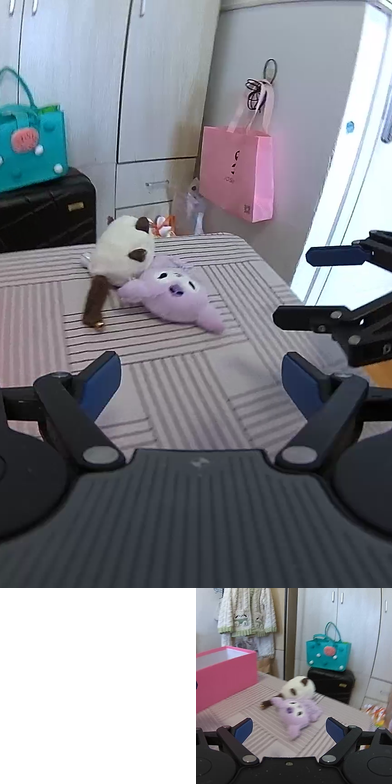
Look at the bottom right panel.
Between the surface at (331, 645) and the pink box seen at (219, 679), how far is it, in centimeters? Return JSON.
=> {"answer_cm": 76.3}
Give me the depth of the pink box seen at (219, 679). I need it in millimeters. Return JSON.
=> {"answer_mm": 319}
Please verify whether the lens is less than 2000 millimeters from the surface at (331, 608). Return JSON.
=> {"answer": true}
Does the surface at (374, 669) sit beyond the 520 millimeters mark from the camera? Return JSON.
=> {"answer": true}
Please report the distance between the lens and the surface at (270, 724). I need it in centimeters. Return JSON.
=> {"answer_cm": 28.4}
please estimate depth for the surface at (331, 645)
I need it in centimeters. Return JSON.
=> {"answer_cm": 86.9}
